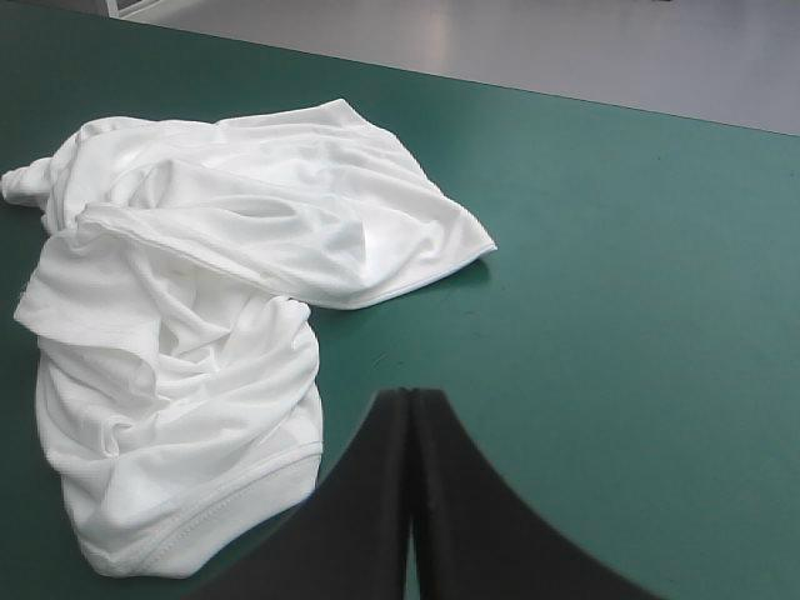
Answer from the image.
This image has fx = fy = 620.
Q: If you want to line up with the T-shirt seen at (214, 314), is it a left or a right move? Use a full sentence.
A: To grasp the T-shirt seen at (214, 314), the jaws have to slide left.
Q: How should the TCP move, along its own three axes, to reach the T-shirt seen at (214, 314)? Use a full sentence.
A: Using the gripper's own axes, the move from the fingertips to the T-shirt seen at (214, 314) is 4.4 inches left, 3.2 inches down and 9.1 inches forward.
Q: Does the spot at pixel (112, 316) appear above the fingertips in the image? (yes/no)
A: Yes.
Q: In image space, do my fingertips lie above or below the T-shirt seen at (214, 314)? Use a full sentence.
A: In the frame, the fingertips are below the T-shirt seen at (214, 314).
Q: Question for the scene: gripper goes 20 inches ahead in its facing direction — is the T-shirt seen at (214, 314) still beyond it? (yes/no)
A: no
